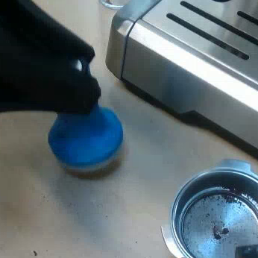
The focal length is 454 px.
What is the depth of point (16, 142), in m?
0.344
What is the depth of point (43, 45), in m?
0.264
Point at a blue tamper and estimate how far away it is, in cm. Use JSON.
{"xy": [86, 141], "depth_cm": 29.7}
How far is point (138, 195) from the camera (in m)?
0.317
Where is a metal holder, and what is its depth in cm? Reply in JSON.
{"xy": [227, 223], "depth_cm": 25.5}
